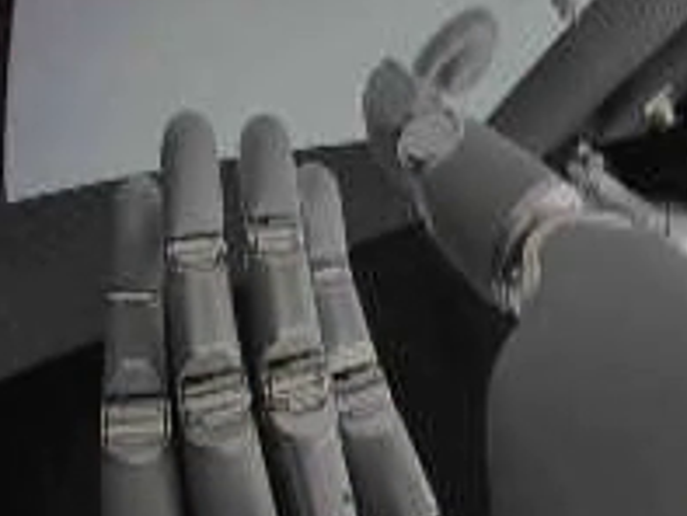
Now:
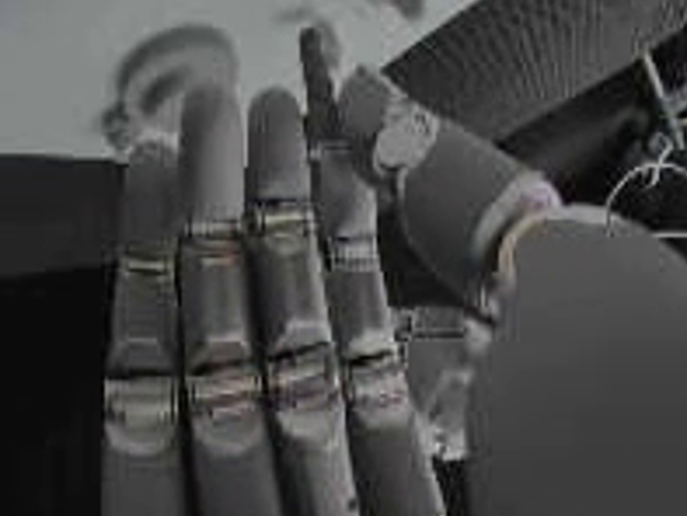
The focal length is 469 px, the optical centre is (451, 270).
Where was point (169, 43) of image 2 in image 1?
[456, 26]
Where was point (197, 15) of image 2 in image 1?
[473, 2]
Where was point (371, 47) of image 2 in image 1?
out of view
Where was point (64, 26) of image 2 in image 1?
[397, 23]
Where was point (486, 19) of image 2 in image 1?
out of view
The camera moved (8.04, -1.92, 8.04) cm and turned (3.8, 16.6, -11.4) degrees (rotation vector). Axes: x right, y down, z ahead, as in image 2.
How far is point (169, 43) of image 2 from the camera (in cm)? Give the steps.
In image 1: (456, 26)
Lens distortion: too large to triangulate
Estimated depth ≈ 19.0 cm
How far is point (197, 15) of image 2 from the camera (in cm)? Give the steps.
In image 1: (473, 2)
Lens distortion: too large to triangulate
Estimated depth ≈ 18.6 cm
